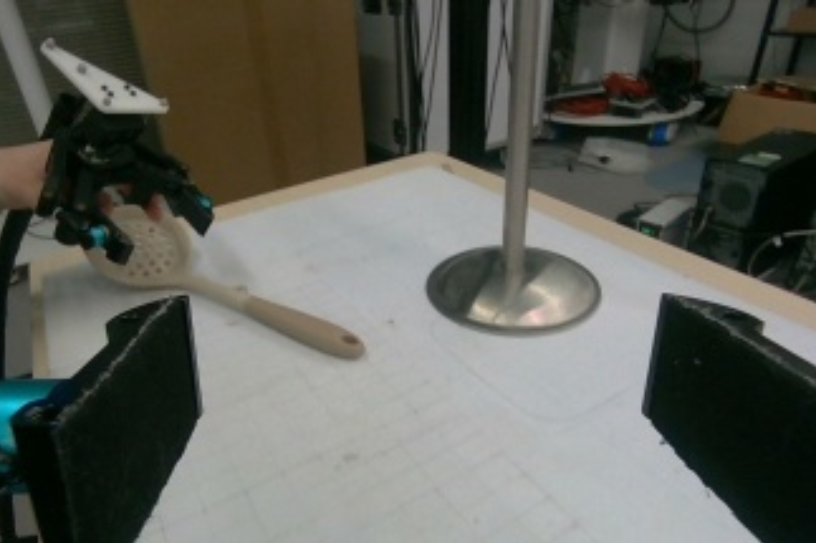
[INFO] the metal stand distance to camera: 47 centimetres.
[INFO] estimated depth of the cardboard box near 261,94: 199 centimetres.
